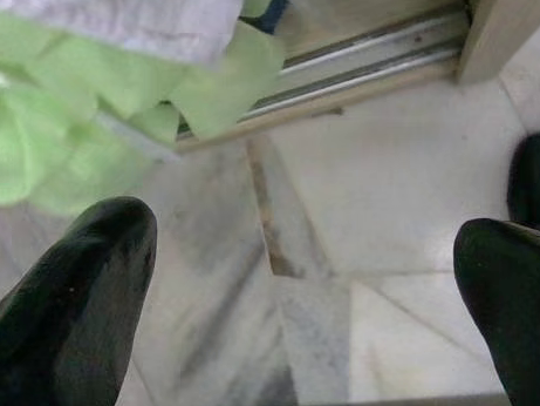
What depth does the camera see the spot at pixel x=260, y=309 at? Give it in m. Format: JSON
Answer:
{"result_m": 0.723}
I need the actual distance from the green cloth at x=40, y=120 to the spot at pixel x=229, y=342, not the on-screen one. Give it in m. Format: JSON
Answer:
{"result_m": 0.476}
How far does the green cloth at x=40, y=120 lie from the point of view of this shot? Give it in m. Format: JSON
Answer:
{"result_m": 0.383}
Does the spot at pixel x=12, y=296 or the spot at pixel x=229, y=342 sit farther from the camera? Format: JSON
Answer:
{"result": "spot at pixel x=229, y=342"}
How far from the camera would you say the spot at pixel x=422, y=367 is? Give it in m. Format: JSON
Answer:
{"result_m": 0.651}
